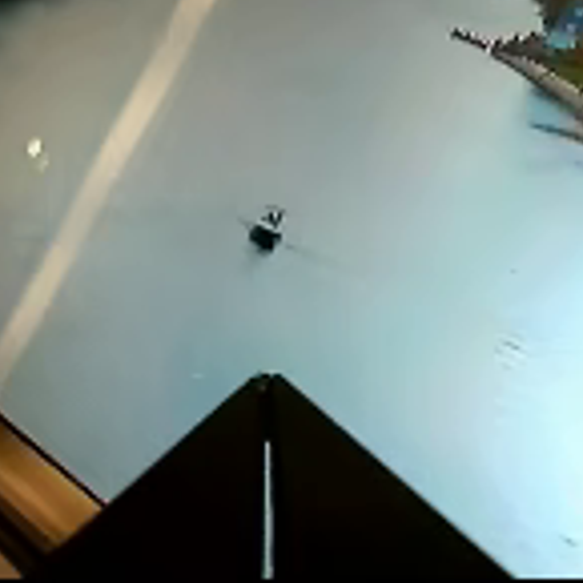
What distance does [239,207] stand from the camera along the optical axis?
1.844 feet

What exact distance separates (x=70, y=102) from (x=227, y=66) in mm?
129

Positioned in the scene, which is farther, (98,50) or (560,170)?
(98,50)

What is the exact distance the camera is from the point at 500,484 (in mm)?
441

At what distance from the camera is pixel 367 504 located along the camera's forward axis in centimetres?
11.4

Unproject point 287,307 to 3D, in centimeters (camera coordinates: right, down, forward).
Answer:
(-0.2, 0.9, 52.6)

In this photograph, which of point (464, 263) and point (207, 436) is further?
point (464, 263)

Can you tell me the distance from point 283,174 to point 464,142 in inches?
4.36

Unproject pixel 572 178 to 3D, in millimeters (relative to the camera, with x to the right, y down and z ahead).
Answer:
(141, -56, 470)

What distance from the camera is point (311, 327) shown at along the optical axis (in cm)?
51.5

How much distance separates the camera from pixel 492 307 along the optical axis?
47.0cm

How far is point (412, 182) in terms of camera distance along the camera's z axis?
20.17 inches

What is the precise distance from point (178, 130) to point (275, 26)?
3.59 inches

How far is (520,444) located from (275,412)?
32.1 centimetres

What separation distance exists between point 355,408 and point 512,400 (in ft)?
0.27

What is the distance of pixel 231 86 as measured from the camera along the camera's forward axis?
59.2 cm

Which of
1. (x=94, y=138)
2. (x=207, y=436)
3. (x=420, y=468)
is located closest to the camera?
(x=207, y=436)

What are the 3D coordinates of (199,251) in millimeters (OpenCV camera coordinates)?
(-57, -25, 566)

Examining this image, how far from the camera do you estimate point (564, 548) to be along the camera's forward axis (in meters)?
0.42

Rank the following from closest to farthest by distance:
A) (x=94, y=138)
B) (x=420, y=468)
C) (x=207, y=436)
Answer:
(x=207, y=436)
(x=420, y=468)
(x=94, y=138)

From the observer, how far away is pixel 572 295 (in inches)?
17.83

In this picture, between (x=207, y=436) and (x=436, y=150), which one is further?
(x=436, y=150)

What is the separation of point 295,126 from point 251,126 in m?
0.03
